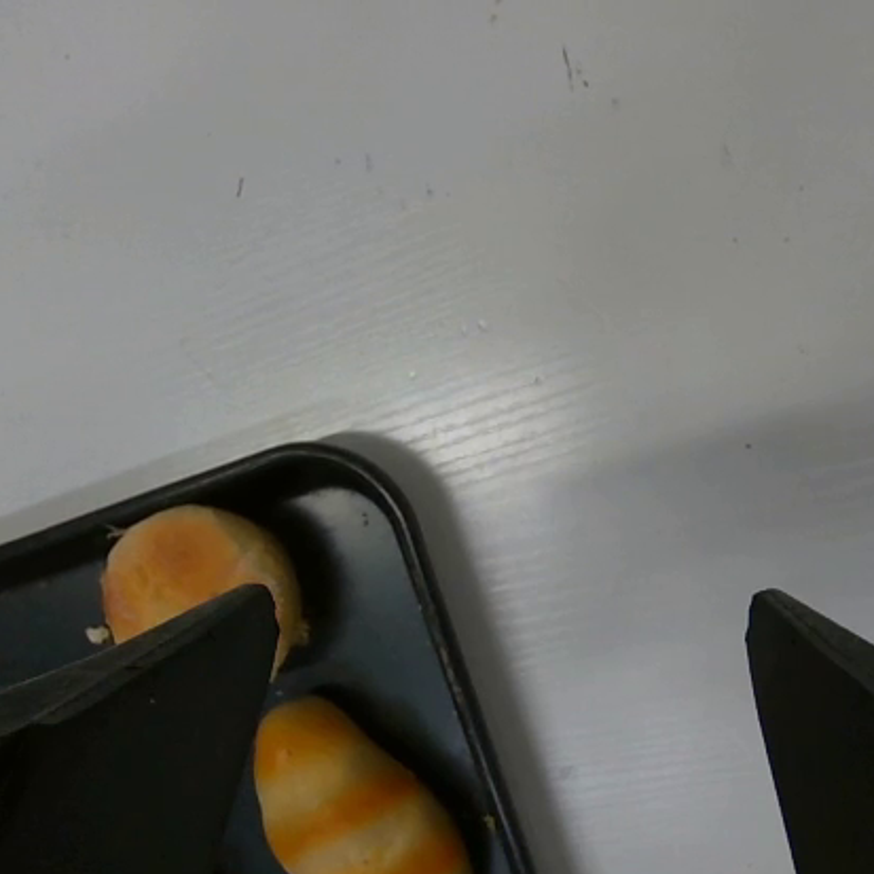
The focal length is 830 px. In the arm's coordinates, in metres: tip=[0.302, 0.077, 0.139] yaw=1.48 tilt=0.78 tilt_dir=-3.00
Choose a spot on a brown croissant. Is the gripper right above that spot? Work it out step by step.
Brown croissant: pixel (373, 851)
Going straight down, the gripper lands at: (610, 517)
Error right in the picture ≈ -0.070 m
Error up in the picture ≈ -0.106 m
Picture right, in the arm's axes = (cos(yaw), sin(yaw)) = (cos(1.48), sin(1.48)) = (0.091, 0.996)
Picture up, in the arm's axes = (-sin(yaw), cos(yaw)) = (-0.996, 0.091)
Move = error right × picture right + error up × picture up = -0.070 × (0.091, 0.996) + (-0.106) × (-0.996, 0.091) = (0.099, -0.079) m
New position = tip + move = (0.302, 0.077) + (0.099, -0.079) = (0.401, -0.002) m
Distance to move = √(0.099² + (-0.079)²) = 0.127 m
Lined up (within 0.02 m)? 0.127 ≥ 0.02, so no
